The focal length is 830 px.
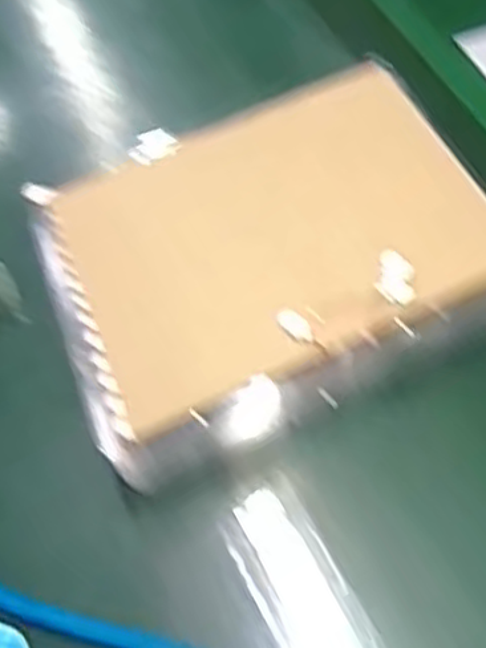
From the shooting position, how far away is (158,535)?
0.402 meters

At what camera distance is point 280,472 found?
0.395 metres

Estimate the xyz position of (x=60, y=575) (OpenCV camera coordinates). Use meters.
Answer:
(-0.084, 0.116, 0.404)

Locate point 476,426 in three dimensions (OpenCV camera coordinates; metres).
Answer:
(0.110, 0.048, 0.389)

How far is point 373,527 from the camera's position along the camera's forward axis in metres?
0.385

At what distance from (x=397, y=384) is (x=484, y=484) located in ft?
0.195

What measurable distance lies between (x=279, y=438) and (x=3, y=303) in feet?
0.584

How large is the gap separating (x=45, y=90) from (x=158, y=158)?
0.140 metres

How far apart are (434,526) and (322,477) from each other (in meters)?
0.056

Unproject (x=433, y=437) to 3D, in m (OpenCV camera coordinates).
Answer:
(0.090, 0.053, 0.391)

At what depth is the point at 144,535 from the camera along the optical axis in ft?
1.322

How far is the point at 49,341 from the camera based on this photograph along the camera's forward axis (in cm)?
45.2

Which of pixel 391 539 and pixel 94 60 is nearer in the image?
pixel 391 539

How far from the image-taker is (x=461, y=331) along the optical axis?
15.57 inches

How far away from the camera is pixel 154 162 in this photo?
1.496 ft

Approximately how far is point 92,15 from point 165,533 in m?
0.430

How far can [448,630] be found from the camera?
14.42 inches

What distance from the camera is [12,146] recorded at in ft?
1.760

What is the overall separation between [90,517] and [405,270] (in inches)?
7.46

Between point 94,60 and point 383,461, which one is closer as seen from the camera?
point 383,461
